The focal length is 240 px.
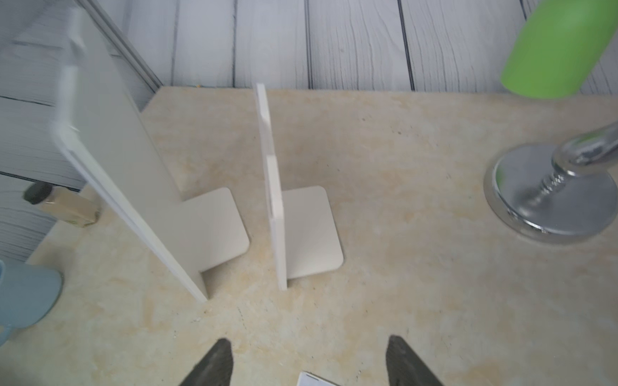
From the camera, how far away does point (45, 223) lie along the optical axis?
0.54m

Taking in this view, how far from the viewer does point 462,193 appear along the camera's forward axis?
36.5 centimetres

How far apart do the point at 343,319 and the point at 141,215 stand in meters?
0.26

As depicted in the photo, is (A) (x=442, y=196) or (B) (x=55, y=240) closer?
(A) (x=442, y=196)

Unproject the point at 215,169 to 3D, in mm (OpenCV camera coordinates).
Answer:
(-196, -44, 503)

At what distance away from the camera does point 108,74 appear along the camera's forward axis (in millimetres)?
256

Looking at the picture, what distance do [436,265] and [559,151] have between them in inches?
7.59

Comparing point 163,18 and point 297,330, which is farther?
point 163,18

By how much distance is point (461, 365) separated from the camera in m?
0.27

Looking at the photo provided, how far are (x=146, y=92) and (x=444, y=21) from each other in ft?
2.48

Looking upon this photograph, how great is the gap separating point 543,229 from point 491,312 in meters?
0.12

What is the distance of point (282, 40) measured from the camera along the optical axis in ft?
1.72

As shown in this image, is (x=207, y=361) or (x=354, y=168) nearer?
(x=207, y=361)

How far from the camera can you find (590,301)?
0.27 metres

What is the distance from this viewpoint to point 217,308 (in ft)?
1.19

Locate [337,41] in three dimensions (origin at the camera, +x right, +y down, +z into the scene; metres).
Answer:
(0.058, -0.279, 0.490)

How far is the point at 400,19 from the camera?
1.388 feet
